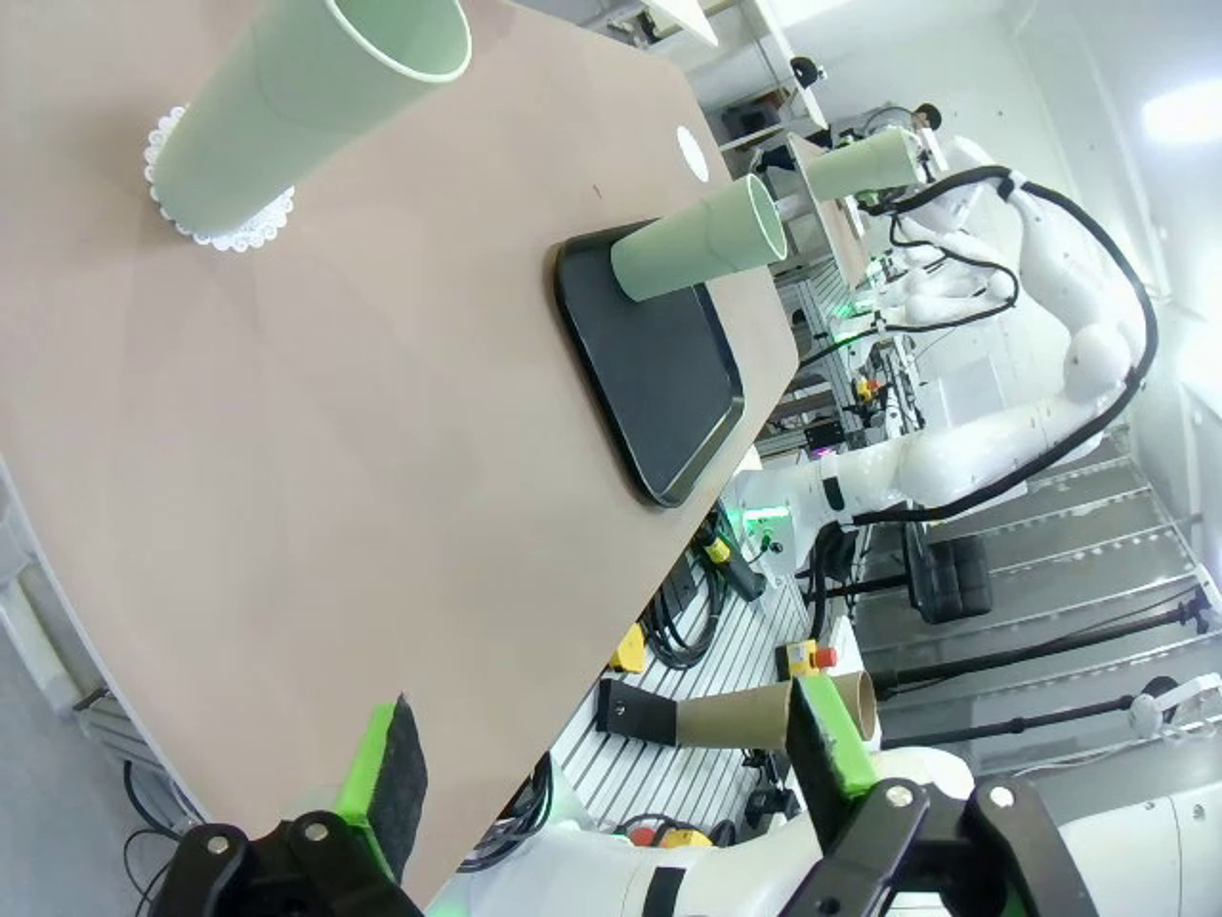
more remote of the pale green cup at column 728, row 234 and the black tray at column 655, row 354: black tray
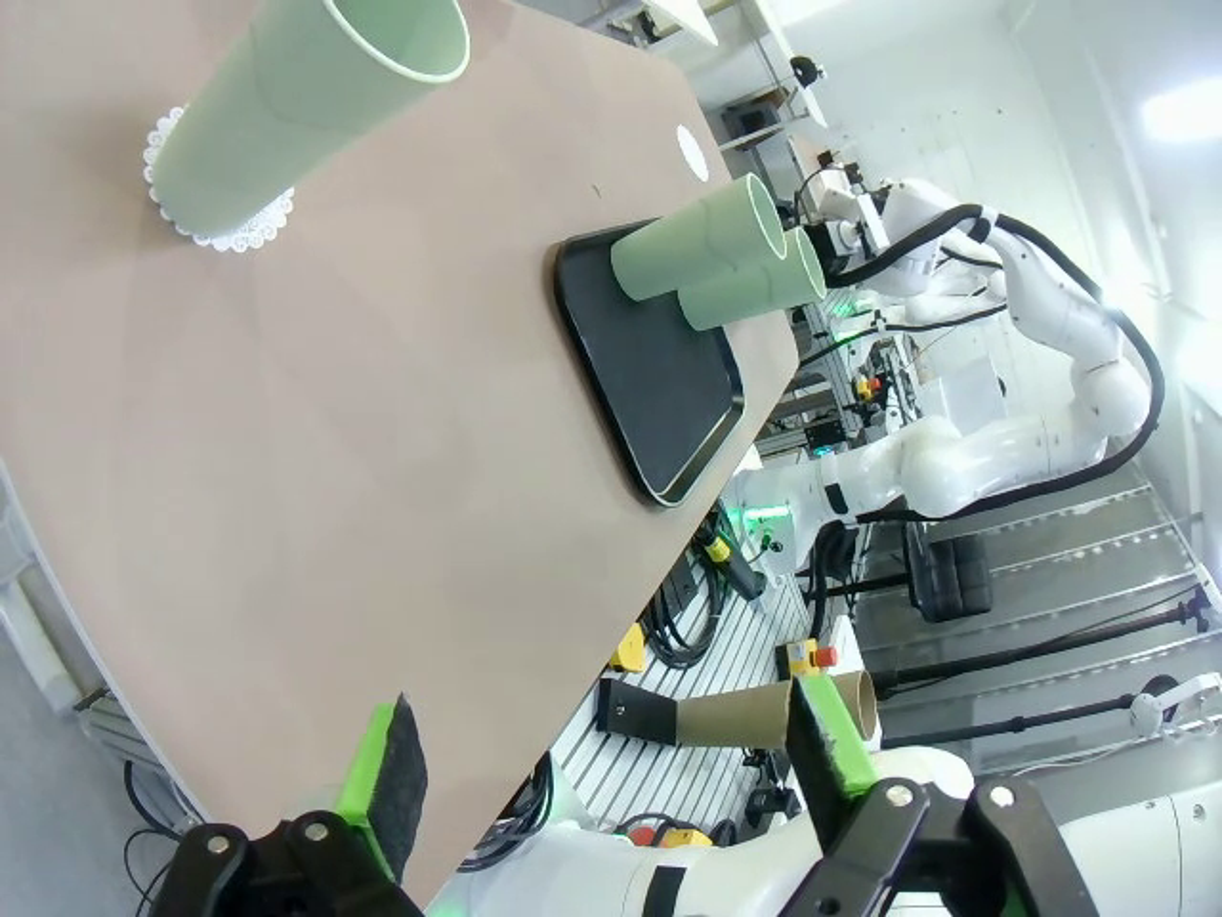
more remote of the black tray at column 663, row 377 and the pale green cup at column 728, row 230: black tray
